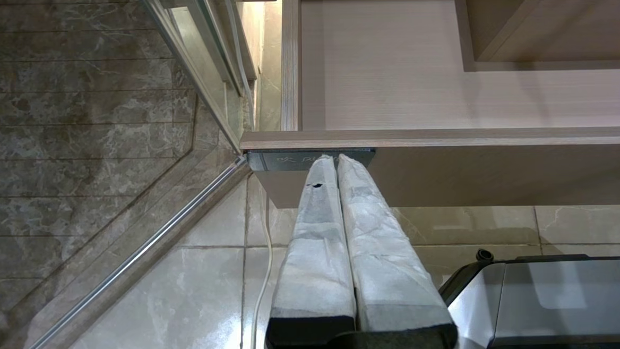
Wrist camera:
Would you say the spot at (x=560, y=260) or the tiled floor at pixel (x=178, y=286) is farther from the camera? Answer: It's the tiled floor at pixel (x=178, y=286).
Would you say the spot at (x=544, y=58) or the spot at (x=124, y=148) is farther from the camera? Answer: It's the spot at (x=124, y=148).
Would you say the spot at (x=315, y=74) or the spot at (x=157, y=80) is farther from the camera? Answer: It's the spot at (x=157, y=80).
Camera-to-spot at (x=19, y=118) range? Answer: 28.0 in from the camera.
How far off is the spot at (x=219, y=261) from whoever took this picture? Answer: Looks like 25.6 in.
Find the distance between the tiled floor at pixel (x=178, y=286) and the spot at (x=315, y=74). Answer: The distance is about 17.9 in.
